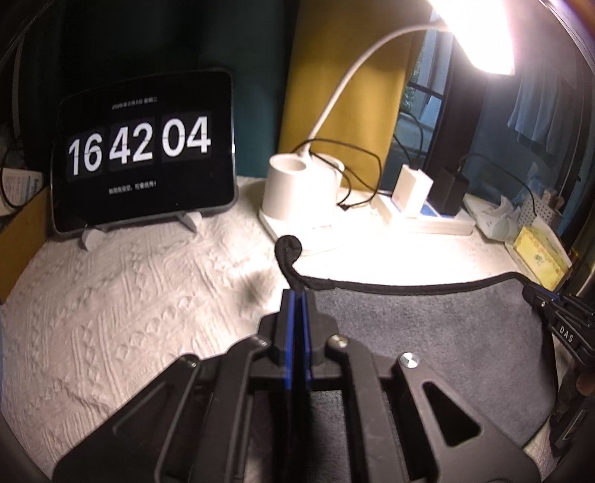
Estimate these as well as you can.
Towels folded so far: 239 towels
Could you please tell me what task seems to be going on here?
Handling or folding a grey towel
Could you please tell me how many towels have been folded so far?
239 towels
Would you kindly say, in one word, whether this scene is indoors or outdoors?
Indoors
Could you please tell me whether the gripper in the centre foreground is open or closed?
The gripper appears to be closed.
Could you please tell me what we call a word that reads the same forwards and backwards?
A palindrome
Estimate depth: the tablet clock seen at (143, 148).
0.200 metres
